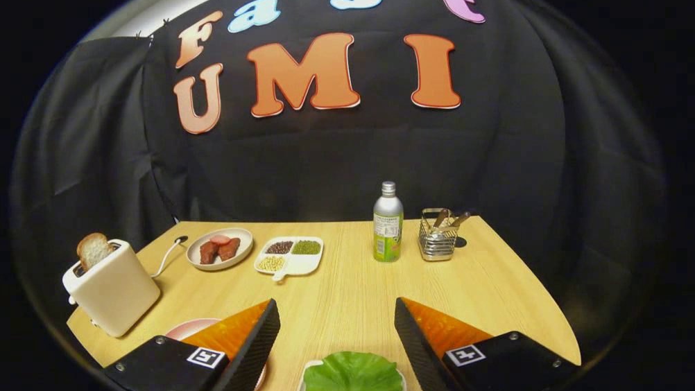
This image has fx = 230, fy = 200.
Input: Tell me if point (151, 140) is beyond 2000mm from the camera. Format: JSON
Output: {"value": false}
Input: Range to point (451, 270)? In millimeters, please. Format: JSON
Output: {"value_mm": 412}
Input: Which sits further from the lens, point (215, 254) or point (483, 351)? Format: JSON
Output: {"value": "point (215, 254)"}
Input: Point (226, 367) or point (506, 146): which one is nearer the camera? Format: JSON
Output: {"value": "point (226, 367)"}
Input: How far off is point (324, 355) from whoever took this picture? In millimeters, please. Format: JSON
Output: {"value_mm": 246}
